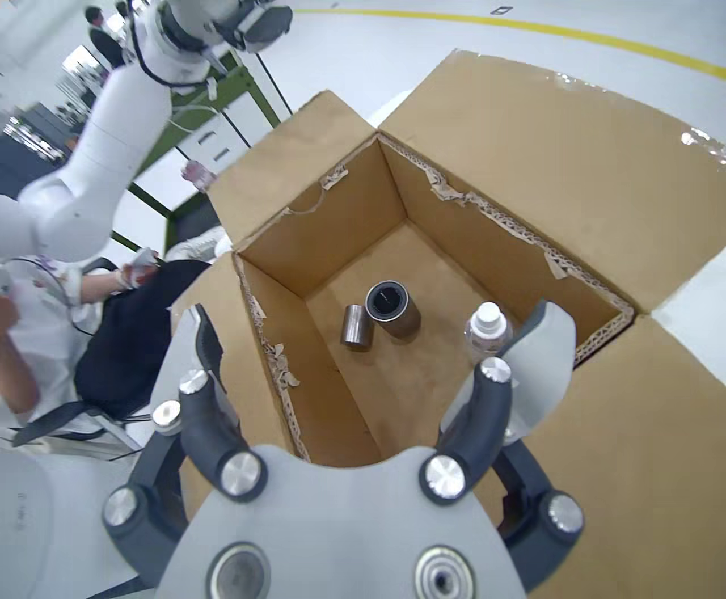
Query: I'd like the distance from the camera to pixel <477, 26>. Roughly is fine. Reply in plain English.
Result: Pixel <477, 26> is at a depth of 167cm.
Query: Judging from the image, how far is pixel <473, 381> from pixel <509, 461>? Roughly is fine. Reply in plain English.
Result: The vector from pixel <473, 381> to pixel <509, 461> has a length of 3cm.
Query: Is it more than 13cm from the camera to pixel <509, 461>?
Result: No.
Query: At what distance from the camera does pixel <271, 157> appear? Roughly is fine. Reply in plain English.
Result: Pixel <271, 157> lies at roughly 35cm from the camera.
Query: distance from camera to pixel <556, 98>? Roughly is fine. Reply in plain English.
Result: As far as I can tell, pixel <556, 98> is 20cm from the camera.
